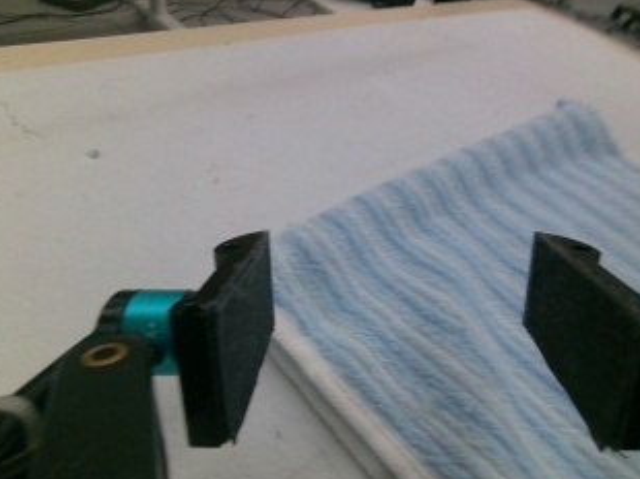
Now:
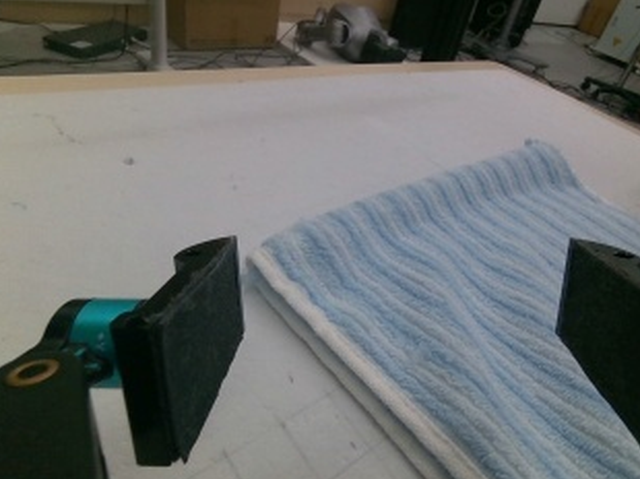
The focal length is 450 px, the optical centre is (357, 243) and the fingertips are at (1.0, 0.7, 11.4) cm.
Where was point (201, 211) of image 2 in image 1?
[176, 215]
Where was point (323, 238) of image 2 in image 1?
[316, 249]
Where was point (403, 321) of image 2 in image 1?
[412, 353]
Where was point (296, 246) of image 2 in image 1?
[283, 262]
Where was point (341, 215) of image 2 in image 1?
[338, 217]
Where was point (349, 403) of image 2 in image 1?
[348, 464]
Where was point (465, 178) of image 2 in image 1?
[486, 156]
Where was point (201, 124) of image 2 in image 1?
[180, 101]
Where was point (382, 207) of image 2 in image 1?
[388, 202]
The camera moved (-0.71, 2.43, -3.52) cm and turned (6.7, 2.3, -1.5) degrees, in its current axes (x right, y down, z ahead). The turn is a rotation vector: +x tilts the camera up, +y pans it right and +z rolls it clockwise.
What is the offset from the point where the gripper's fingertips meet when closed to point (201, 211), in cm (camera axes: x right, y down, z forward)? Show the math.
Same point in image 1: (176, 215)
Lens distortion: small
With the camera's turn undone = (176, 215) rotated by (-6.7, -2.3, 1.5) degrees = (155, 263)
Shift in y = 263 - 211 = 52 px
Pixels from centre = 263 - 243 = 20 px
Depth = (focal length × move down - pixels from centre × move ahead) / shift = (450 × 2.43 - 20 × (-3.52)) / 52 = (1093.5 - (-70.4)) / 52 = 1163.9 / 52 = 22.4 cm
Right of the camera = (x - centre x) × depth / focal length = (201 - 357) × 22.4 / 450 = -7.8 cm
Down from the camera = (y - centre y) × depth / focal length = (211 - 243) × 22.4 / 450 = -1.6 cm
From the fingertips = (right, down, depth) - fingertips = (-7.8, -1.6, 22.4) - (1.0, 0.7, 11.4) = (-8.8, -2.3, 11.0) cm
If I closed now, would that point be between the fingertips? no
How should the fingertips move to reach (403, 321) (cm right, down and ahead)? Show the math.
Same point in image 1: (412, 353)
Lens distortion: small
With the camera's turn undone = (412, 353) rotated by (-6.7, -2.3, 1.5) degrees = (392, 411)
Shift in y = 411 - 321 = 90 px
Pixels from centre = 411 - 243 = 168 px
Depth = (focal length × move down - pixels from centre × move ahead) / shift = (450 × 2.43 - 168 × (-3.52)) / 90 = (1093.5 - (-591.36)) / 90 = 1684.86 / 90 = 18.7 cm
Right of the camera = (x - centre x) × depth / focal length = (403 - 357) × 18.7 / 450 = 1.9 cm
Down from the camera = (y - centre y) × depth / focal length = (321 - 243) × 18.7 / 450 = 3.2 cm
From the fingertips = (right, down, depth) - fingertips = (1.9, 3.2, 18.7) - (1.0, 0.7, 11.4) = (0.9, 2.5, 7.3) cm
If I closed now, would that point be between the fingertips? no
